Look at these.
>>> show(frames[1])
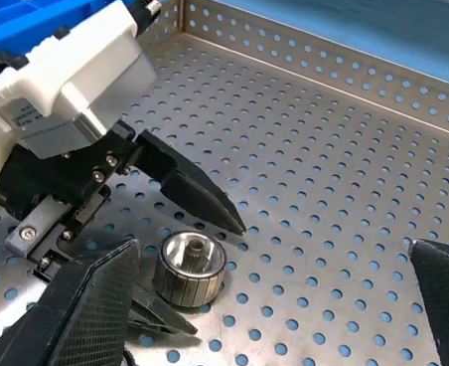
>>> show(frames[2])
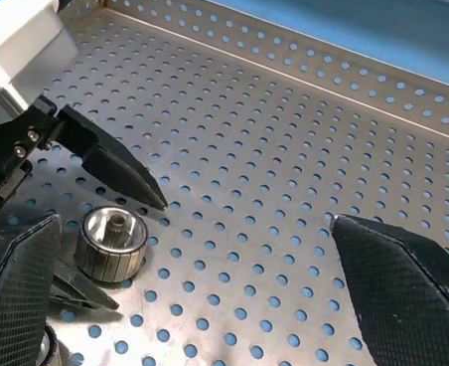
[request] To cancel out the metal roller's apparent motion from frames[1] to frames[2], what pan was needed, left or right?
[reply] left
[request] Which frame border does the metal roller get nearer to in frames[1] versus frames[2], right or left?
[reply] right
